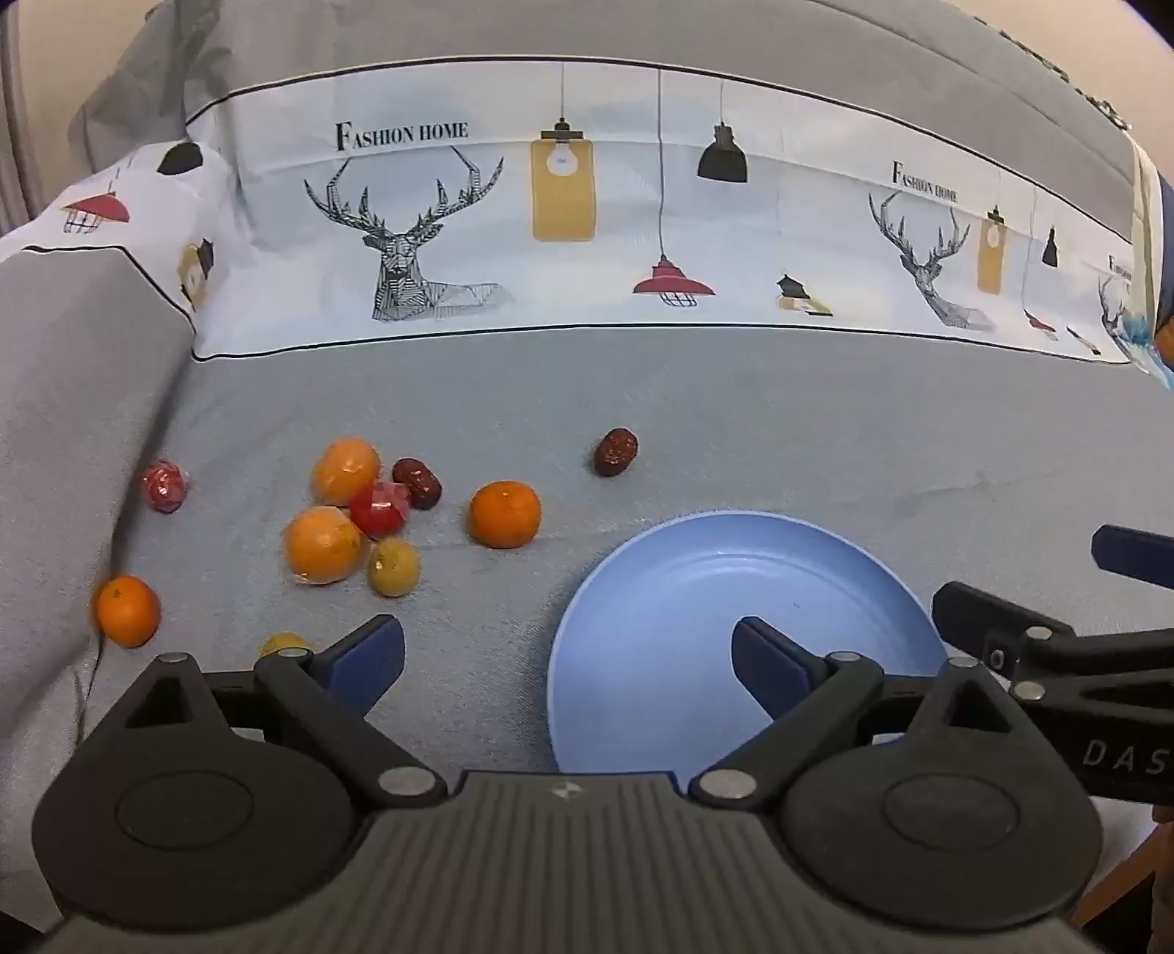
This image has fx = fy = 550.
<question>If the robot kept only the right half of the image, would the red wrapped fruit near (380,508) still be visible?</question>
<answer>no</answer>
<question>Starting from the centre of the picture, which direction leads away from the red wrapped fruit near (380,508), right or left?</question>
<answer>right</answer>
